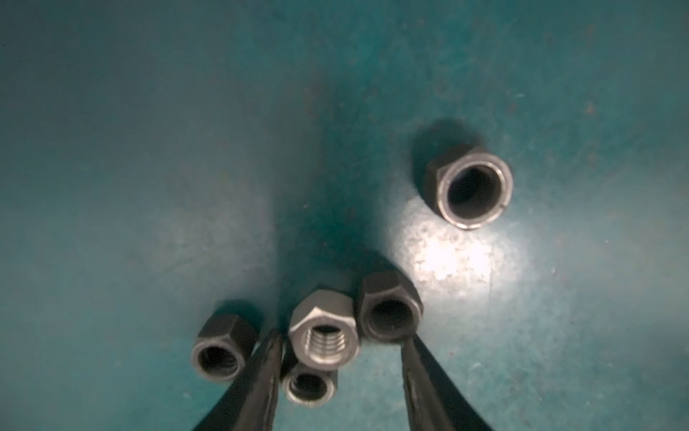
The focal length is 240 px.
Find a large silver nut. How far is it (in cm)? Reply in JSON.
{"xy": [324, 336], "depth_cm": 9.0}
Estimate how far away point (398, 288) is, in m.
0.078
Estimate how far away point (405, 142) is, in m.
0.074
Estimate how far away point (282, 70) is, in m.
0.069
